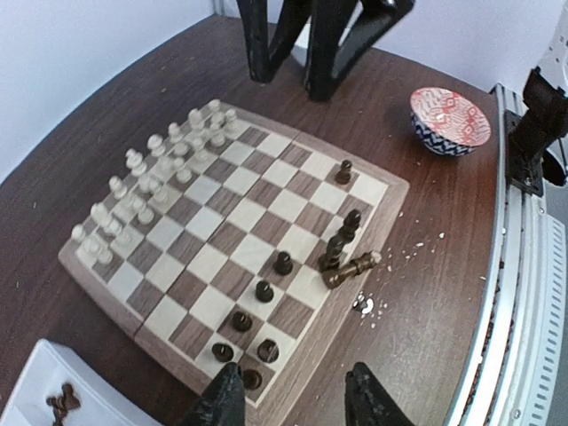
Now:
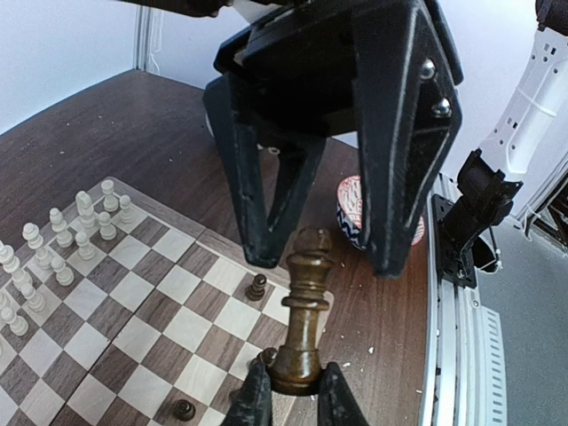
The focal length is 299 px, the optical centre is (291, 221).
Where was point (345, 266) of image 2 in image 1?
[421, 165]
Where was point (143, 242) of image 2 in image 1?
[248, 145]
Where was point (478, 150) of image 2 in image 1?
[538, 68]
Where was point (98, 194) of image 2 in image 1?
[206, 112]
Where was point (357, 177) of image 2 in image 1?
[428, 89]
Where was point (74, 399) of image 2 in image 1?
[193, 264]
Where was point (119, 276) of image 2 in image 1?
[230, 171]
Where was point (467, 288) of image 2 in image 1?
[534, 196]
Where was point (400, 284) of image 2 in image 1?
[471, 184]
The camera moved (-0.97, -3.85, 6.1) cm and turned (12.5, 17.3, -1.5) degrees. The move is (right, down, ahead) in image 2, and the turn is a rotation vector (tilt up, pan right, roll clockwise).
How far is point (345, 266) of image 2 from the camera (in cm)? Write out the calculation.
Match in image 1: (421, 165)
Lens distortion: too large to triangulate
Depth ≈ 34.0 cm
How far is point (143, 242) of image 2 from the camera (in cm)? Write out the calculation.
Match in image 1: (248, 145)
Lens distortion: too large to triangulate
Depth ≈ 25.7 cm
